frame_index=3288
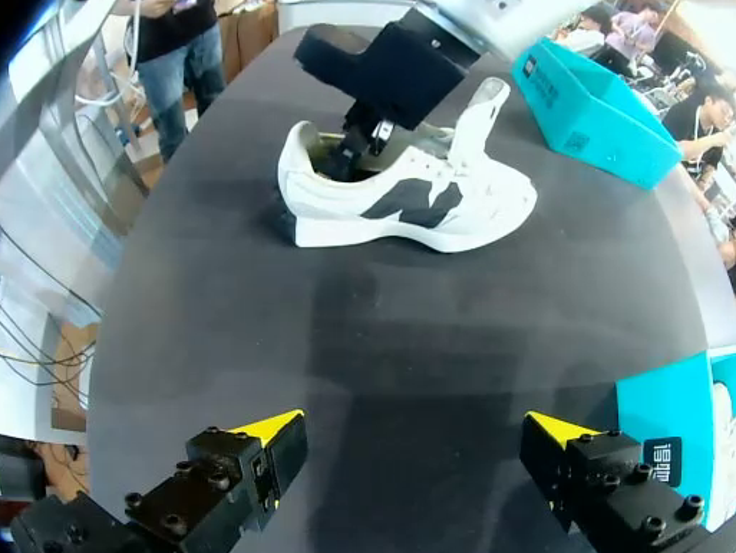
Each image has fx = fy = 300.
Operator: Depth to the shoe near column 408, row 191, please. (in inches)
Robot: 10.5
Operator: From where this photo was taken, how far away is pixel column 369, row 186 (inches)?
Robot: 10.0
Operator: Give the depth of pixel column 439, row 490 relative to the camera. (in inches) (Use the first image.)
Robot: 8.4
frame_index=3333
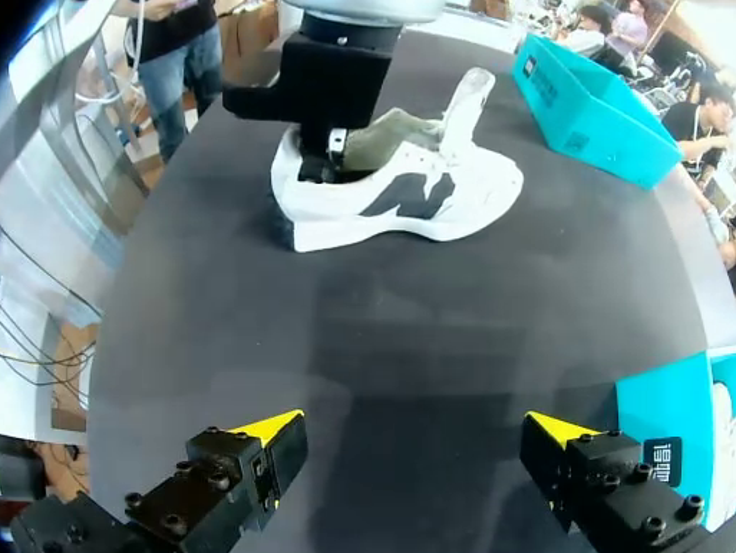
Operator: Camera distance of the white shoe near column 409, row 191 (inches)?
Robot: 10.7
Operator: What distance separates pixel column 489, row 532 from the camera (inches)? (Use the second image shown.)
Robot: 7.5
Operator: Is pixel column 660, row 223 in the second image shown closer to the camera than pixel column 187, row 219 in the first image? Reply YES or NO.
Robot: NO
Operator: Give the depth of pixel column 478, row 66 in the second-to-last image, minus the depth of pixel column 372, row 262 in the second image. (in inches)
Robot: 10.9
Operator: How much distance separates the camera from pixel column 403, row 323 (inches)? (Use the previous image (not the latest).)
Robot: 11.2
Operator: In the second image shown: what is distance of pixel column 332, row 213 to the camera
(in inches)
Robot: 11.0
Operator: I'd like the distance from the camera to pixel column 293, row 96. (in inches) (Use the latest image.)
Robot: 6.5
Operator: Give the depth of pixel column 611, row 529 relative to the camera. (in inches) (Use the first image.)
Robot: 1.2
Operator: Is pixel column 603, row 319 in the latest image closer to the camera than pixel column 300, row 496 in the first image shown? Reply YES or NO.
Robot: NO
